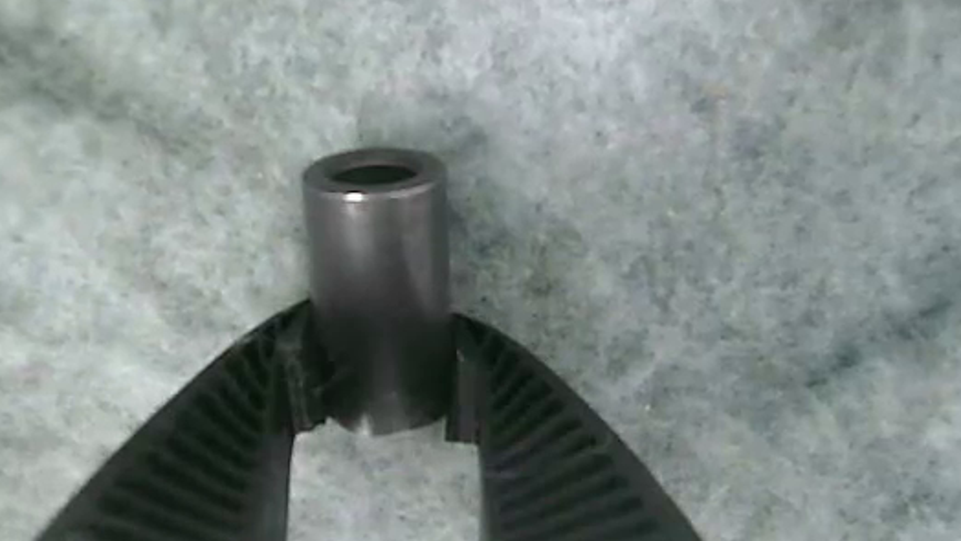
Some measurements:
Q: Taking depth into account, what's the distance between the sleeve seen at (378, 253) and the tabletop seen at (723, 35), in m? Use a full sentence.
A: A string stretched from the sleeve to the tabletop would measure 0.057 meters.
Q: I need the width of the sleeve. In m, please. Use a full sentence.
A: For the sleeve, the width is 0.018 meters.
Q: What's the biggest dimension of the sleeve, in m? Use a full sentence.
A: From one end to the other, the sleeve is roughly 0.039 meters.
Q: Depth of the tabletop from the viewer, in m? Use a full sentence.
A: In camera coordinates, the tabletop has a depth of 0.115 meters.
